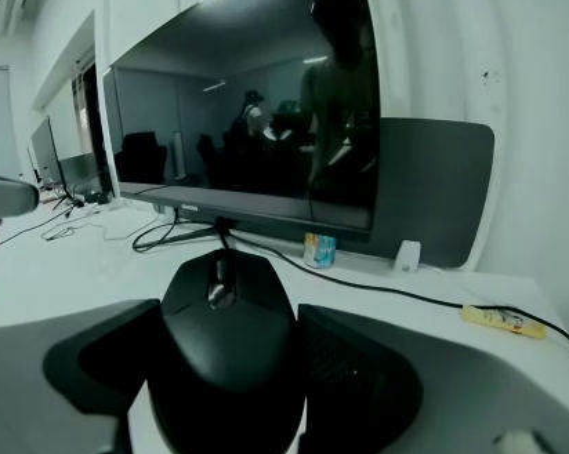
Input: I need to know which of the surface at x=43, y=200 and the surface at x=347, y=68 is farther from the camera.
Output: the surface at x=43, y=200
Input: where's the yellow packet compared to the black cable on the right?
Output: the yellow packet is lying on the white desk right next to the black cable.
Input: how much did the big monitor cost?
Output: can't tell from the photo
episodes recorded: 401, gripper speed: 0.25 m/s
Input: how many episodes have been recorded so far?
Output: 401 episodes
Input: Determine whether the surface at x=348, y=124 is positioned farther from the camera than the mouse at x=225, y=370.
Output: yes
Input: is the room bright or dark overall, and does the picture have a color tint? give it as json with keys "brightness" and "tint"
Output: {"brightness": "bright", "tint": "slightly green"}
